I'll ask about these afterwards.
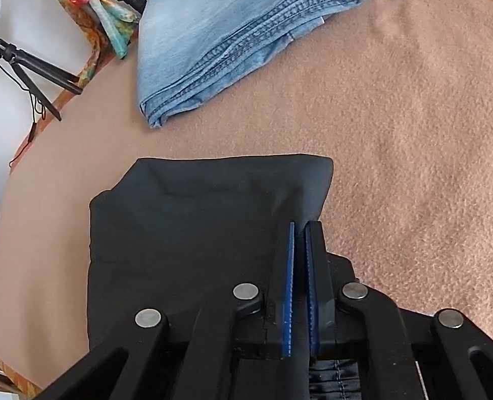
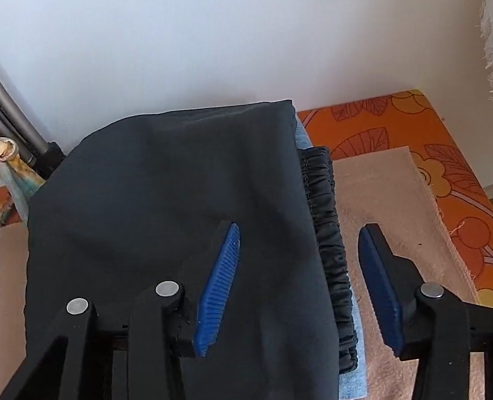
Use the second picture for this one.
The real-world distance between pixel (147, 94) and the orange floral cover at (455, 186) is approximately 13.0 inches.
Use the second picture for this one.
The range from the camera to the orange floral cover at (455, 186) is 9.7 inches.
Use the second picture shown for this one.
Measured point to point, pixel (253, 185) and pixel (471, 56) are 12.9 inches apart.
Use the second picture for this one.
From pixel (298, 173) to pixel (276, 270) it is 2.1 inches.
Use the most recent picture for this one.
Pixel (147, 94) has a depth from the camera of 12.3 inches.
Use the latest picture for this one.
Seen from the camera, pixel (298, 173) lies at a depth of 6.5 inches.
